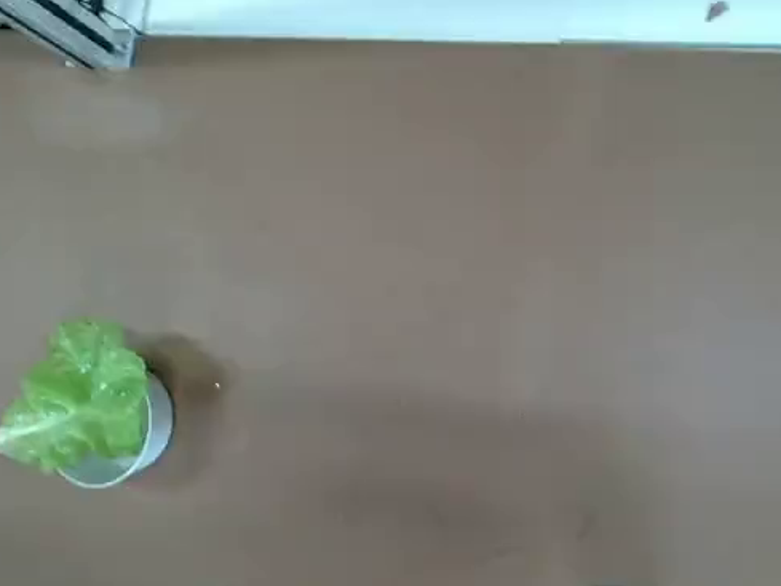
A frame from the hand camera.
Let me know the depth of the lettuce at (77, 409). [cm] 54.1 centimetres
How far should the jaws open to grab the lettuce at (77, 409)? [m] 0.110 metres
